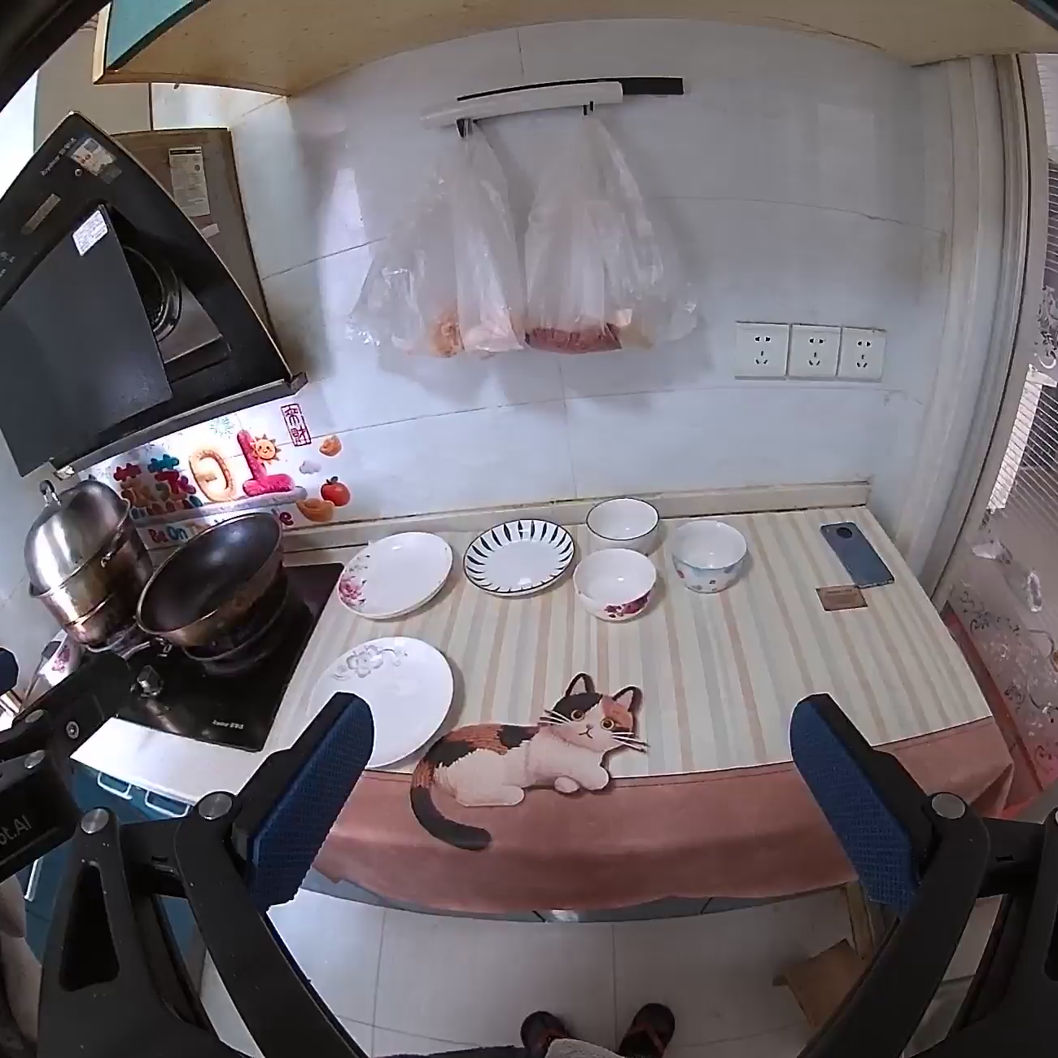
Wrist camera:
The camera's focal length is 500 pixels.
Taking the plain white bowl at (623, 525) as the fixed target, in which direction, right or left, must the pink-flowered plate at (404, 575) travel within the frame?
right
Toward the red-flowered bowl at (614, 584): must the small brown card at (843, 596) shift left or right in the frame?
left
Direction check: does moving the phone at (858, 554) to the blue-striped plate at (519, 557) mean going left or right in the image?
left
